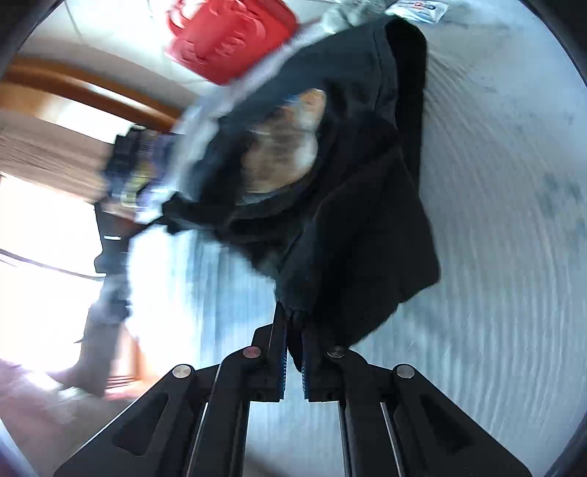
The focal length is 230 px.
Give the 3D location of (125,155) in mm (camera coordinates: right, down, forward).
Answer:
(-544, -297, 551)

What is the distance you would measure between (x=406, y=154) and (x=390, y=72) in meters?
0.101

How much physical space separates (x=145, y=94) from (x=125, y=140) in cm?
56.2

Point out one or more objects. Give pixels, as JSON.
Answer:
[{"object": "sheet", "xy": [514, 257]}, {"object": "red case", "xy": [228, 40]}]

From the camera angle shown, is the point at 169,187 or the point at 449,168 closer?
the point at 449,168

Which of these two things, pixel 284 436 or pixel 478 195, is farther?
pixel 284 436

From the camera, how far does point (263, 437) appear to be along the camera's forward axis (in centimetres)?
19.2

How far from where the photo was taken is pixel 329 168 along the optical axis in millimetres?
169

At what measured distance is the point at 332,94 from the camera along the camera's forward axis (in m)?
0.189

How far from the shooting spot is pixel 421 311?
0.135 meters

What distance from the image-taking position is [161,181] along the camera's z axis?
0.640m

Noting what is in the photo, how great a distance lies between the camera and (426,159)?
154mm

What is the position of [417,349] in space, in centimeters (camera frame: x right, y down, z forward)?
(9.0, 7.4, 12.9)

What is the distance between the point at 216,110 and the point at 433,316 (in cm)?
67.8

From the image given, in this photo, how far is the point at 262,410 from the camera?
0.670 feet

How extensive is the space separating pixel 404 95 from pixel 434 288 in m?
0.176

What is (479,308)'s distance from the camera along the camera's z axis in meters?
0.106

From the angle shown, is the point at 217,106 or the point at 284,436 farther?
the point at 217,106
